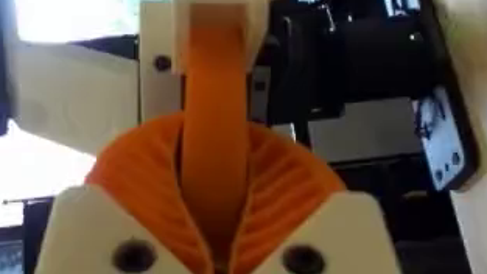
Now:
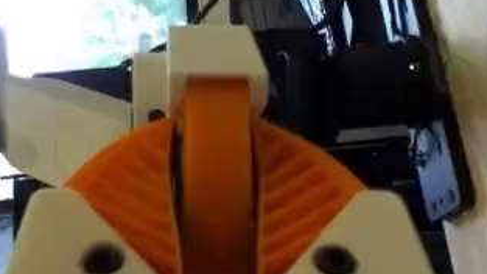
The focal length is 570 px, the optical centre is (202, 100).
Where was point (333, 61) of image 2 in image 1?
[336, 36]
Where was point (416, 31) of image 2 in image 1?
[415, 4]
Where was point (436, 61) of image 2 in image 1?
[436, 29]
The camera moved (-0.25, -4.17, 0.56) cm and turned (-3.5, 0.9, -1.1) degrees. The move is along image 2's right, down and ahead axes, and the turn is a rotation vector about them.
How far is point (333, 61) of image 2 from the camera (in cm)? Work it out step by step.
In image 1: (336, 36)
Lens distortion: small
Without the rotation = (336, 36) rotated by (3.5, -0.9, 1.1) degrees = (329, 3)
Disparity in y = 3 - 61 = -58 px
Pixels from centre = 3 - 100 = -97 px
Depth = (focal length · move down - pixels from centre · move ahead) / disparity = (570 · (-4.17) - (-97) · 0.56) / (-58) = (-2376.9 - (-54.32)) / (-58) = -2322.58 / (-58) = 40.0 cm
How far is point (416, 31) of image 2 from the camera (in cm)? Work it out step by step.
In image 1: (415, 4)
Lens distortion: small
Without the rotation = (415, 4) rotated by (3.5, -0.9, 1.1) degrees = (409, -27)
Disparity in y = -27 - 31 = -58 px
Pixels from centre = -27 - 100 = -127 px
Depth = (focal length · move down - pixels from centre · move ahead) / disparity = (570 · (-4.17) - (-127) · 0.56) / (-58) = (-2376.9 - (-71.12)) / (-58) = -2305.78 / (-58) = 39.8 cm
